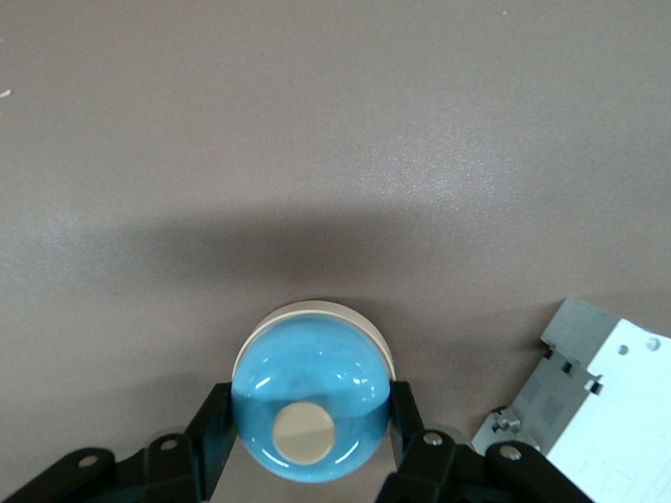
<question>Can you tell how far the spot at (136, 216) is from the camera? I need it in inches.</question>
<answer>6.6 in</answer>
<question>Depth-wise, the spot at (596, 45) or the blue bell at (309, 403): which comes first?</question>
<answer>the blue bell at (309, 403)</answer>
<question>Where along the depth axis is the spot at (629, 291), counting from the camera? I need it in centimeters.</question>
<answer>16.0 cm</answer>
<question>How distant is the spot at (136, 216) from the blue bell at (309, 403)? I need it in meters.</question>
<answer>0.106 m</answer>
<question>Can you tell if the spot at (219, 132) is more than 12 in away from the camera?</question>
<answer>no</answer>
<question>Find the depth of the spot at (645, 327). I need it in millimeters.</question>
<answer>161 mm</answer>
